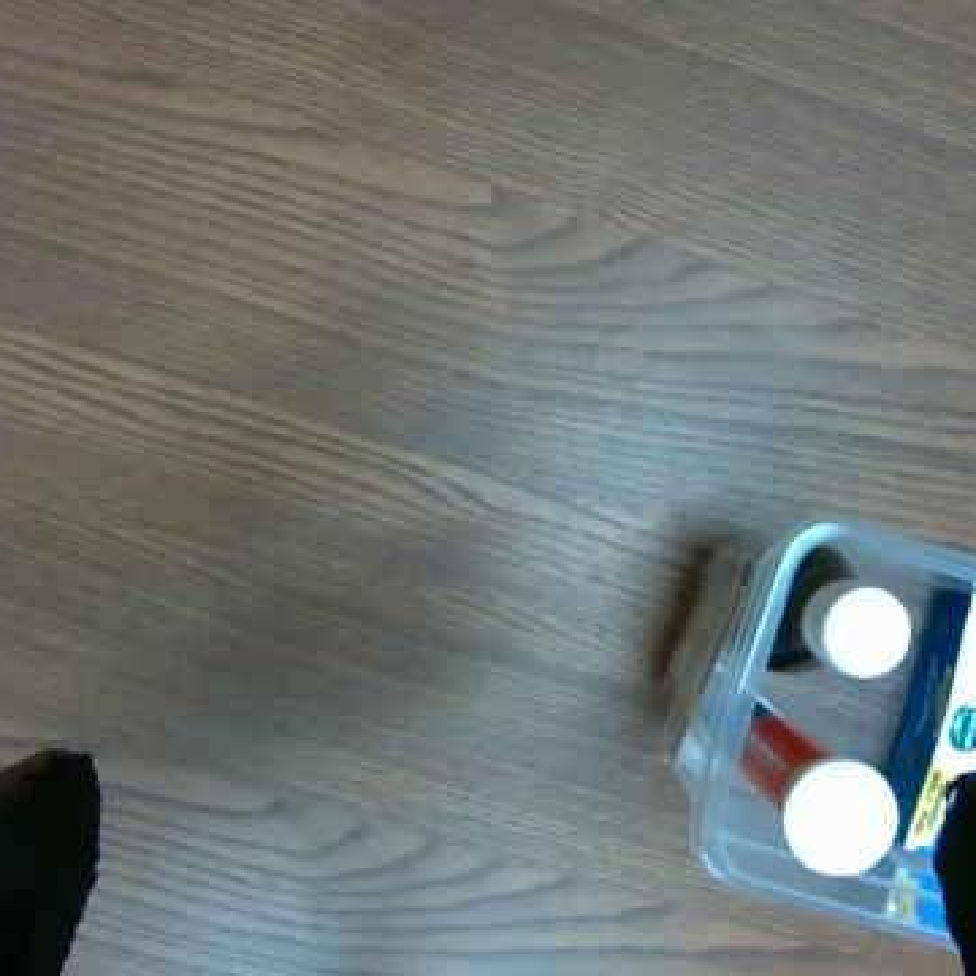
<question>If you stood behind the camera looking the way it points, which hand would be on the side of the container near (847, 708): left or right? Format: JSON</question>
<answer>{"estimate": "right"}</answer>
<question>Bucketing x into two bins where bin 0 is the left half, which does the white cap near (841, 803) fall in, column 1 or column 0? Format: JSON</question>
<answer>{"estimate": "column 1"}</answer>
